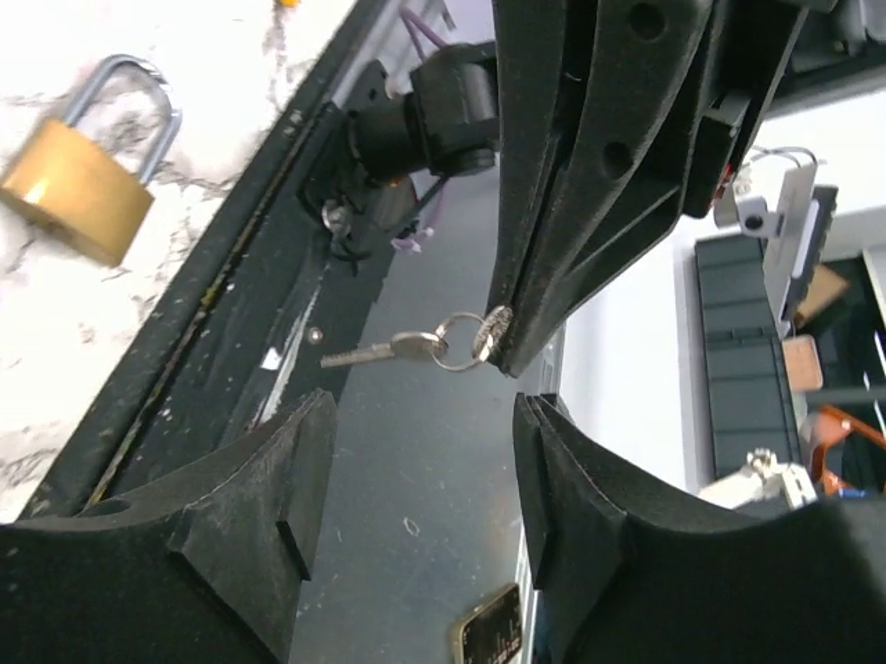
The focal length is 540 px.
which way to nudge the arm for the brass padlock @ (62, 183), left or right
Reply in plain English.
From the hand's current position, the brass padlock @ (62, 183) is to the left.
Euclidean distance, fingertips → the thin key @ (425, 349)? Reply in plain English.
The distance from the fingertips to the thin key @ (425, 349) is 1.0 inches.
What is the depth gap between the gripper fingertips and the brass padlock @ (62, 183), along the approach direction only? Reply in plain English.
Ignoring sideways offset, the brass padlock @ (62, 183) is ahead of the fingertips along the tool axis by 5.0 inches.
